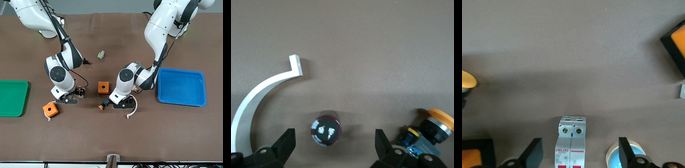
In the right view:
Q1. Along the line the hand is pointing, how far ahead of the fingertips does the circuit breaker @ (570, 149) lie? Measure in inches. Number only.
A1. 0.7

Q2. How much should the claw move across and up or down to aim at the circuit breaker @ (570, 149)? Measure in inches.
A2. left: 0.5; down: 0.7

